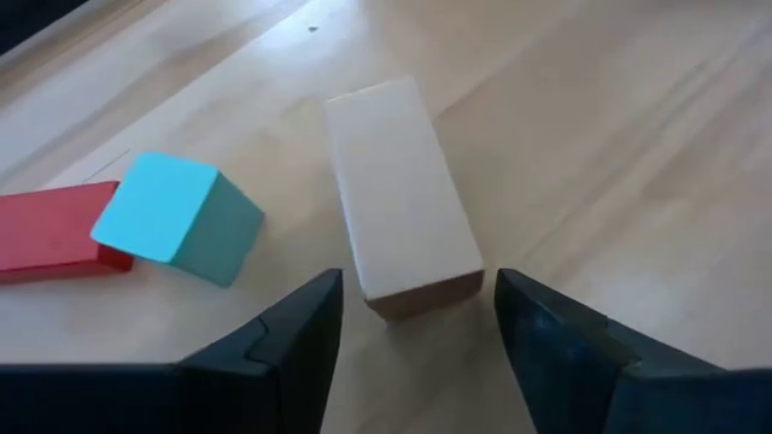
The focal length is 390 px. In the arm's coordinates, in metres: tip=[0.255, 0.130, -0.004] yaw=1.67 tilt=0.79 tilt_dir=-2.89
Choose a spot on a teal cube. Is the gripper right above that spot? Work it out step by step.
Teal cube: pixel (179, 217)
Going straight down, the gripper lands at: (424, 288)
Error right in the image ≈ -0.065 m
Error up in the image ≈ 0.017 m
Image right, in the arm's axes = (cos(yaw), sin(yaw)) = (cos(1.67), sin(1.67)) = (-0.099, 0.995)
Image up, in the arm's axes = (-sin(yaw), cos(yaw)) = (-0.995, -0.099)
Move = error right * image right + error up * image up = -0.065 * (-0.099, 0.995) + 0.017 * (-0.995, -0.099) = (-0.010, -0.066) m
Target = tip + move = (0.255, 0.130) + (-0.010, -0.066) = (0.245, 0.064) m
Distance to move = sqrt((-0.010)^2 + (-0.066)^2) = 0.067 m
Lined up (within 0.02 m)? 0.067 >= 0.02, so no
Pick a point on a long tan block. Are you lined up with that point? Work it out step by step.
Long tan block: pixel (401, 194)
Going straight down, the gripper lands at: (424, 288)
Error right in the image ≈ -0.003 m
Error up in the image ≈ 0.019 m
Image right, in the arm's axes = (cos(yaw), sin(yaw)) = (cos(1.67), sin(1.67)) = (-0.099, 0.995)
Image up, in the arm's axes = (-sin(yaw), cos(yaw)) = (-0.995, -0.099)
Move = error right * image right + error up * image up = -0.003 * (-0.099, 0.995) + 0.019 * (-0.995, -0.099) = (-0.019, -0.005) m
Target = tip + move = (0.255, 0.130) + (-0.019, -0.005) = (0.236, 0.125) m
Distance to move = sqrt((-0.019)^2 + (-0.005)^2) = 0.01965 m
Lined up (within 0.02 m)? 0.01965 < 0.02, so yes
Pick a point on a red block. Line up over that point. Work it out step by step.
Red block: pixel (48, 227)
Going straight down, the gripper lands at: (424, 288)
Error right in the image ≈ -0.127 m
Error up in the image ≈ 0.026 m
Image right, in the arm's axes = (cos(yaw), sin(yaw)) = (cos(1.67), sin(1.67)) = (-0.099, 0.995)
Image up, in the arm's axes = (-sin(yaw), cos(yaw)) = (-0.995, -0.099)
Move = error right * image right + error up * image up = -0.127 * (-0.099, 0.995) + 0.026 * (-0.995, -0.099) = (-0.013, -0.129) m
Target = tip + move = (0.255, 0.130) + (-0.013, -0.129) = (0.242, 0.001) m
Distance to move = sqrt((-0.013)^2 + (-0.129)^2) = 0.130 m
Lined up to begin with (within 0.02 m)? 0.130 >= 0.02, so no
